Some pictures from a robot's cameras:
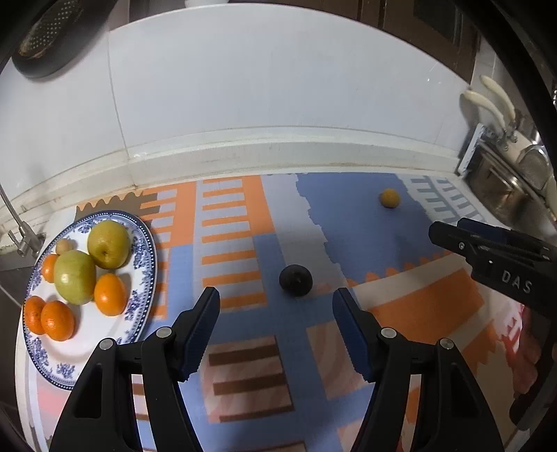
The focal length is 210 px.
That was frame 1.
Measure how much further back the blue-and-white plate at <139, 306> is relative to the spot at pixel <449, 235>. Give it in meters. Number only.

0.028

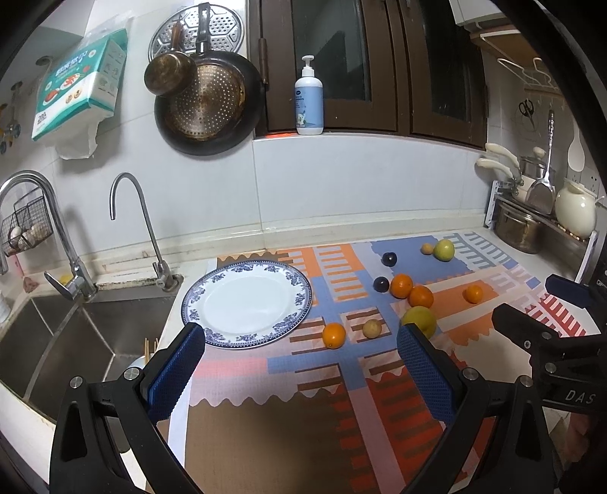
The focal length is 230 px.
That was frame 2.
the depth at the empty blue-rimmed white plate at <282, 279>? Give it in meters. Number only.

0.420

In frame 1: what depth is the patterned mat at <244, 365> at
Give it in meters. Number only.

0.135

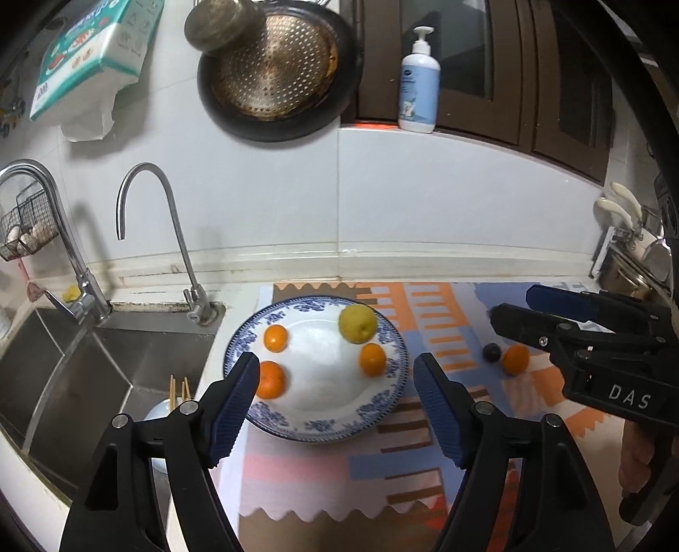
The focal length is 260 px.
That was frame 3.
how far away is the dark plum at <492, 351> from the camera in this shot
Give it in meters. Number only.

0.287

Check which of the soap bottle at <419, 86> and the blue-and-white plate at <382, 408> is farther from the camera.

soap bottle

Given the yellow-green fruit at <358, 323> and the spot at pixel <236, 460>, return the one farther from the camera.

yellow-green fruit at <358, 323>

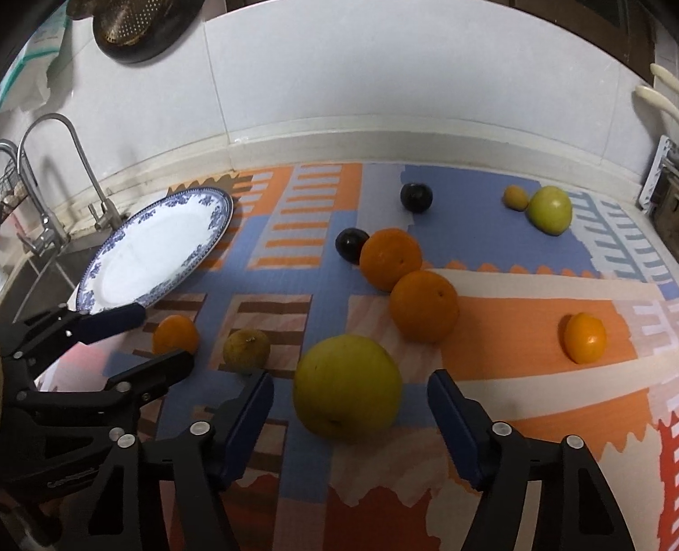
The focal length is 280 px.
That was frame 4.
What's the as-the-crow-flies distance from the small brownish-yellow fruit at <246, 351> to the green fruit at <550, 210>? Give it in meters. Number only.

0.277

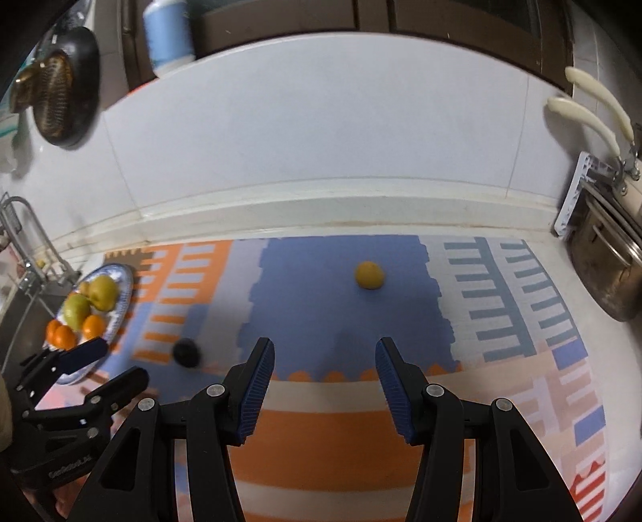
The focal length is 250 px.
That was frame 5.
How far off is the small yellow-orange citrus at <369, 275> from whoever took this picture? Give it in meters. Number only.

0.234

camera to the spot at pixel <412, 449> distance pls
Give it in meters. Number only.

0.137

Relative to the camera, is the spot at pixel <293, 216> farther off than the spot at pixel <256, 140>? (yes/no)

yes

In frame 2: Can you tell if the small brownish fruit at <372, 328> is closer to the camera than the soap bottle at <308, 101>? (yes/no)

yes

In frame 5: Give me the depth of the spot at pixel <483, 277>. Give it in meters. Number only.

0.244

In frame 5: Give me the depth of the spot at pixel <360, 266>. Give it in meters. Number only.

0.241

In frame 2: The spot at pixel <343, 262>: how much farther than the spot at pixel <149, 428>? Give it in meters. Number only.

0.433

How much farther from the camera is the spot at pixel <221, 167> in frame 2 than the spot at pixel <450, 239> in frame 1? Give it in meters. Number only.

0.327

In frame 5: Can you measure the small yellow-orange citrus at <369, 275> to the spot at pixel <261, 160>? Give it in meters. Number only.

0.195

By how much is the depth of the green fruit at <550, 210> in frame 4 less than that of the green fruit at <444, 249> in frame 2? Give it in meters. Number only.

0.238

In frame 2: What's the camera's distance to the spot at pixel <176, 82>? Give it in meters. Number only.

0.278

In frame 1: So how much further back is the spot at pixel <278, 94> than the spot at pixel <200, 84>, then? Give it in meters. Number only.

0.035

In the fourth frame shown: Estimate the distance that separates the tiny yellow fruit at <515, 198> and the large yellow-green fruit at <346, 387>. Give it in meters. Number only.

0.257

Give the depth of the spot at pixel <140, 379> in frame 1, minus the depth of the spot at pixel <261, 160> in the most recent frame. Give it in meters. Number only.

-0.166

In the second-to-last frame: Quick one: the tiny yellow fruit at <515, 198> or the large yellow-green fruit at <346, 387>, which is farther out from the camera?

tiny yellow fruit

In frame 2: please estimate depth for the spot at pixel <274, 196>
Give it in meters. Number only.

0.497

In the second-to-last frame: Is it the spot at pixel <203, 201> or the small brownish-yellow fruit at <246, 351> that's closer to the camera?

small brownish-yellow fruit at <246, 351>

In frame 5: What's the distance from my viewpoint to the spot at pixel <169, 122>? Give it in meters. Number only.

0.227

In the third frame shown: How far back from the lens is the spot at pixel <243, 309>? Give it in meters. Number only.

0.388

